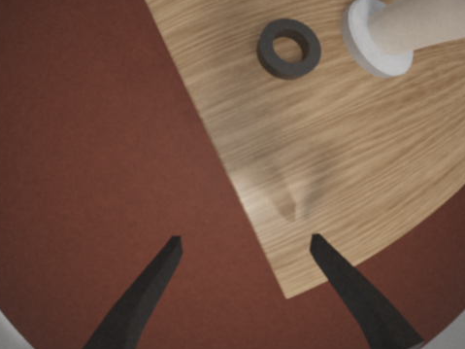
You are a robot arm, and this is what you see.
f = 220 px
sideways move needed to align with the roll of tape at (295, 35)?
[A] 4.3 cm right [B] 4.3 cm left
[A]
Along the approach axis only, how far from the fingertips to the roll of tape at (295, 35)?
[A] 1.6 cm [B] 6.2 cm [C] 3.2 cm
[C]
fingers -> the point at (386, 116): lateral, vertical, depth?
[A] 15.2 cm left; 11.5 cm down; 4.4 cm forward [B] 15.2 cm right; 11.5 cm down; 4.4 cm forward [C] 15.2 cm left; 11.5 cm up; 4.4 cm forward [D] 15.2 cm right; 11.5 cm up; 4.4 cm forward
[D]
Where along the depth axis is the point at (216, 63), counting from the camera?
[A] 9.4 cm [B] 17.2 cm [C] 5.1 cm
[B]
